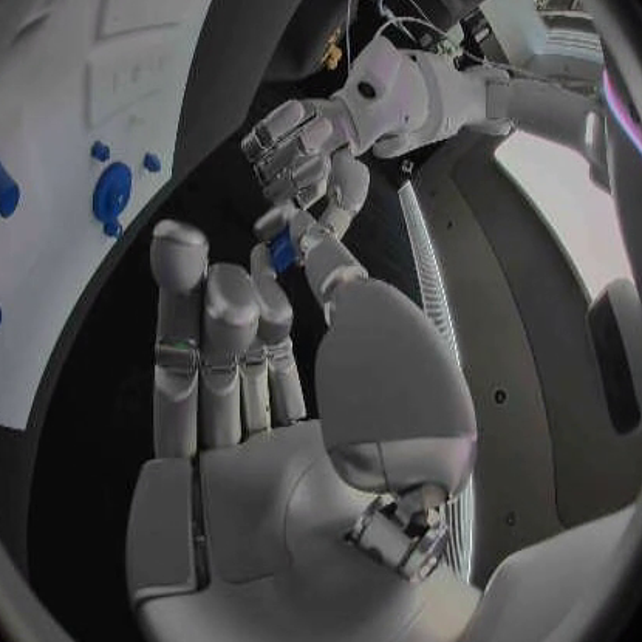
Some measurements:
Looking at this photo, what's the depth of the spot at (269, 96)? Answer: 147.1 centimeters
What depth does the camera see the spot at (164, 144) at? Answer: 21.3 centimeters
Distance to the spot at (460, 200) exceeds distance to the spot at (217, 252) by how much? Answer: 102.5 centimeters
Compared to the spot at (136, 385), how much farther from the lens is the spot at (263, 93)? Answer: 94.2 centimeters
